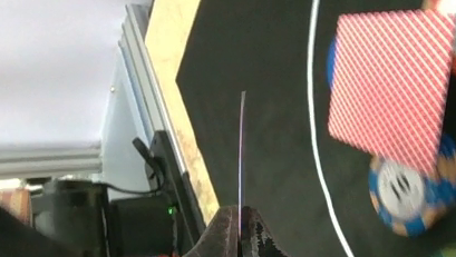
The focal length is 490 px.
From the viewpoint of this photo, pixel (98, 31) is 65.8 cm away.
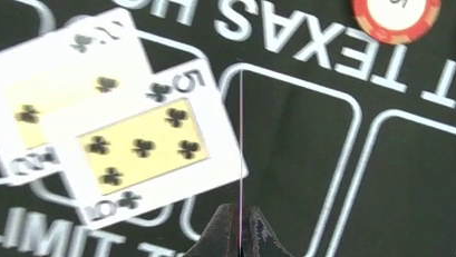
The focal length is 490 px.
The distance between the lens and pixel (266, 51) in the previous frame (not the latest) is 33.8 cm.
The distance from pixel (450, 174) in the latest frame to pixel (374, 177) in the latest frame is 4.0 cm.
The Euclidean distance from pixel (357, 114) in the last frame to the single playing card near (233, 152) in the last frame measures 6.5 cm.
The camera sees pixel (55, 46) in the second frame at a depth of 23.9 cm.
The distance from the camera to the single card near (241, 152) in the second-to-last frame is 37.2 cm.
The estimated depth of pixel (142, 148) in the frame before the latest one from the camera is 51.7 cm.
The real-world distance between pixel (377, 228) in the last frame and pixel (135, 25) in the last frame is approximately 16.0 cm.
